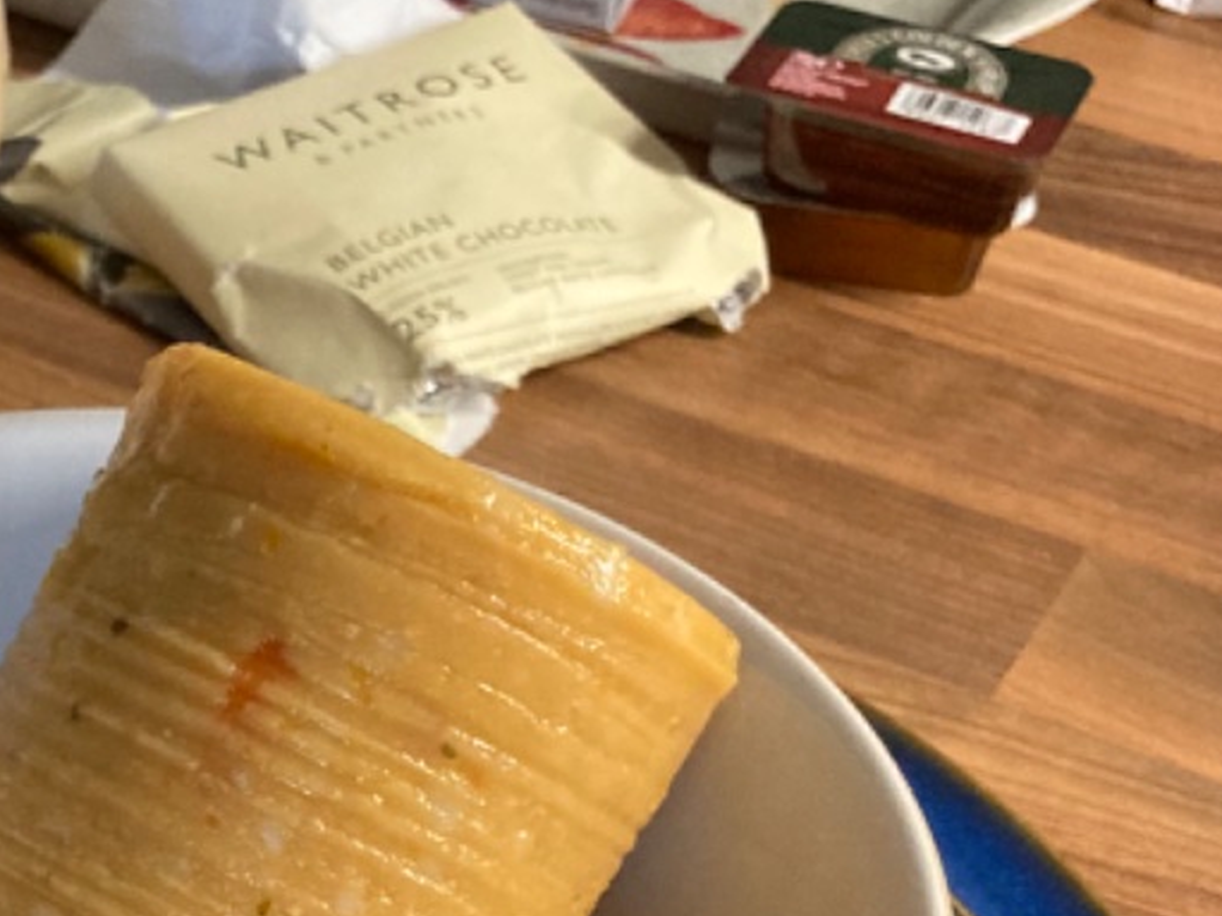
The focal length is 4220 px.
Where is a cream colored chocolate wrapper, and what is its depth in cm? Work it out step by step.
Pixel: (429, 221)
Edges: (99, 206), (759, 235)
Apparent size = √((759 - 99)² + (235 - 206)²) = 661 px
Real size ≈ 10.8 cm
Depth = focal length × real size / apparent size = 4220 × 10.8 / 661 = 69.0 cm
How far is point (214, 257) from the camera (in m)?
0.681
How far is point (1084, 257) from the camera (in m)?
0.727
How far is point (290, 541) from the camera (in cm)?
46.2
